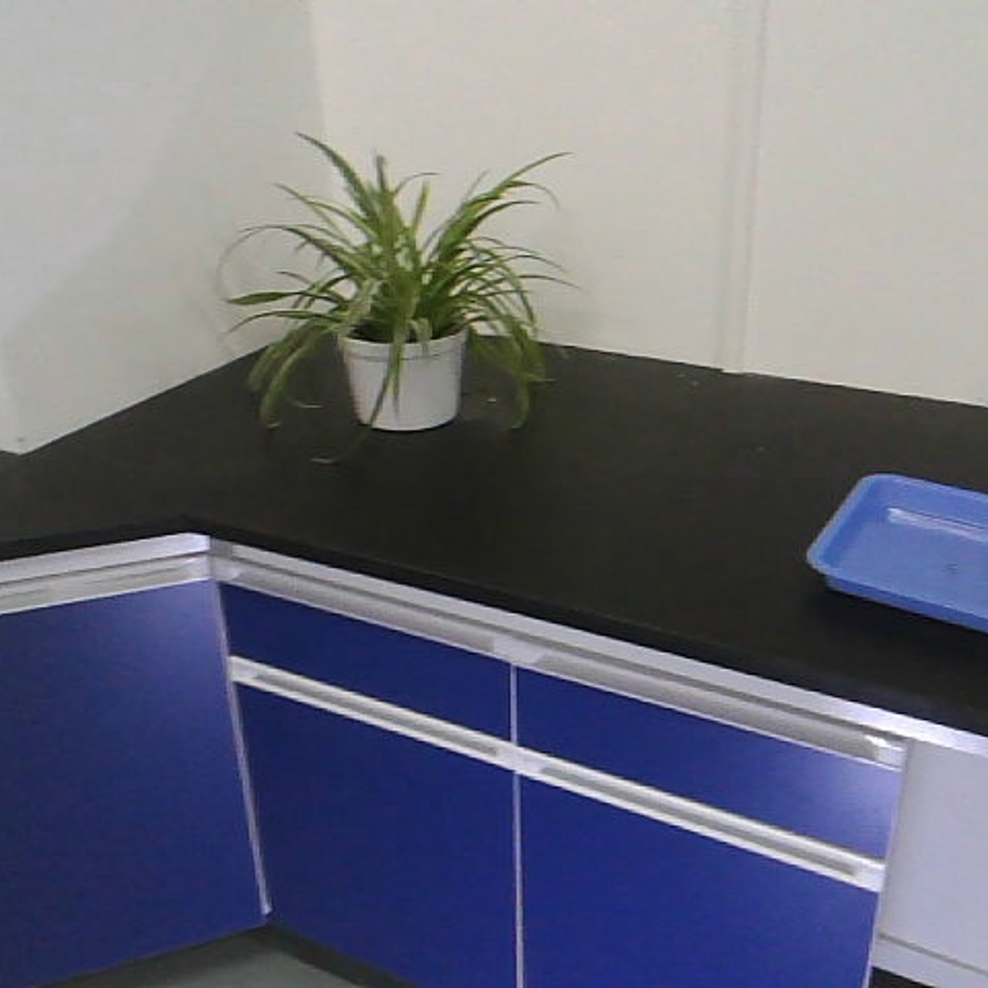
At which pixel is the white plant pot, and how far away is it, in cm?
(420, 377), 149.5 cm
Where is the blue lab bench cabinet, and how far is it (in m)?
(112, 752), 1.250 m
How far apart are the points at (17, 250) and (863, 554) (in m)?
1.076
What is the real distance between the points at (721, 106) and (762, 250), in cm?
20.7
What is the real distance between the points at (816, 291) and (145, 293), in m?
0.979
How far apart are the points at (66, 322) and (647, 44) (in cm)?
88.1
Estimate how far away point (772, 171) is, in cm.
141.5
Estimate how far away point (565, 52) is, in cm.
146.7
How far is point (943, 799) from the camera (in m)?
1.297
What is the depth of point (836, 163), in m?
1.388
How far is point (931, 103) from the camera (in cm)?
131.3
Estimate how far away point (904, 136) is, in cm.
134.8
